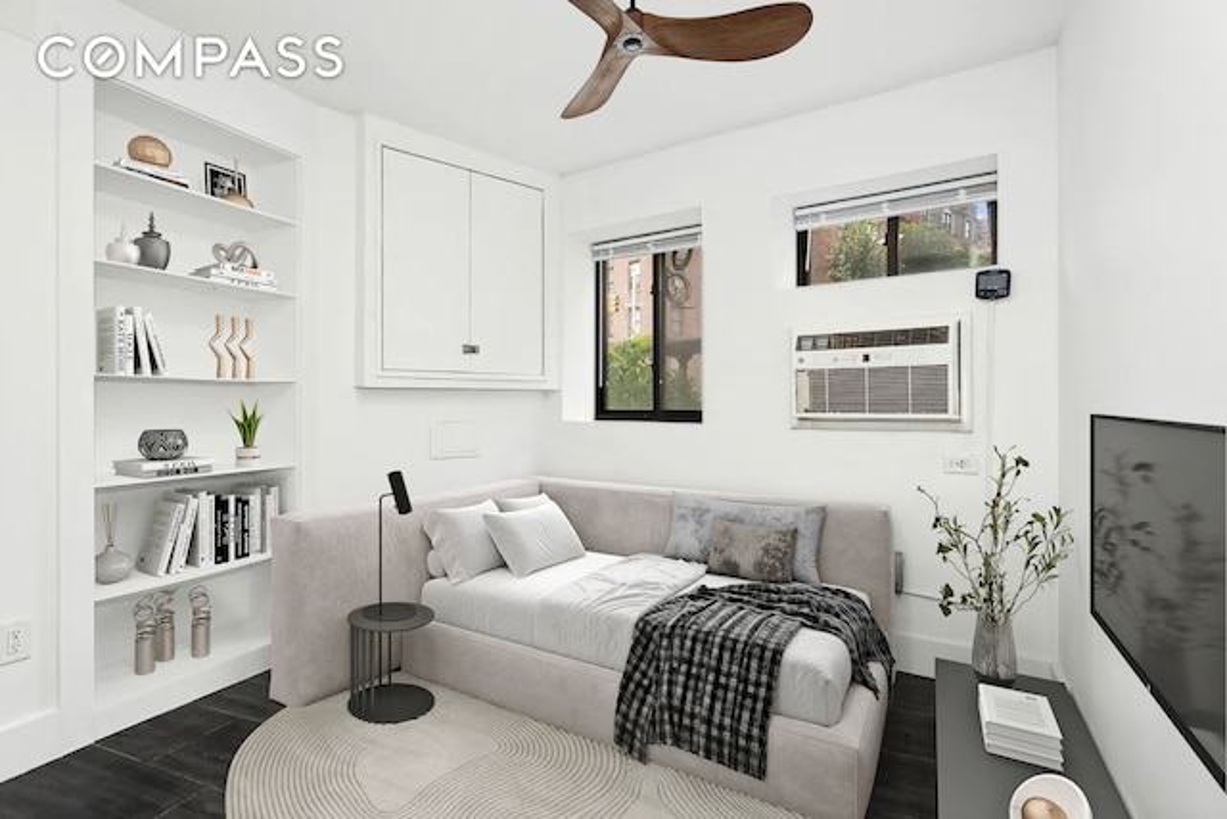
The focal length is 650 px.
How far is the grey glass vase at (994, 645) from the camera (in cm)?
219.7
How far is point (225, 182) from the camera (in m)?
2.98
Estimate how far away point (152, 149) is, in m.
2.58
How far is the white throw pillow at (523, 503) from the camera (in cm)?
334.8
